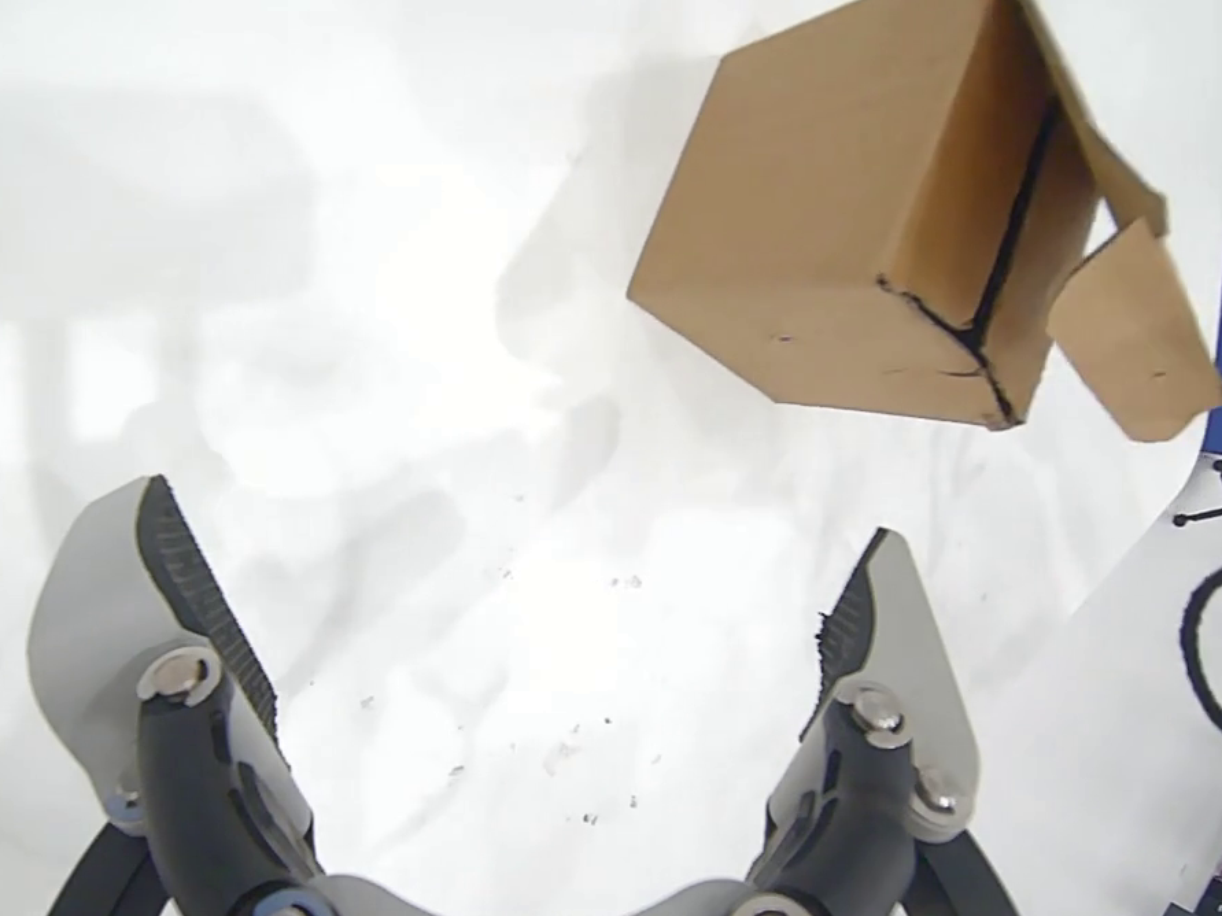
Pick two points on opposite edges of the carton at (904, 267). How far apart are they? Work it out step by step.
Real span ~ 11.4 cm
Edges: (806, 21), (967, 424)
Apparent span = sqrt((967 - 806)**2 + (424 - 21)**2) = 434 px
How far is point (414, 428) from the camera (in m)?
0.17
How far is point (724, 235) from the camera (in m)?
0.17
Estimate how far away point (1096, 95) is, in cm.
31.2
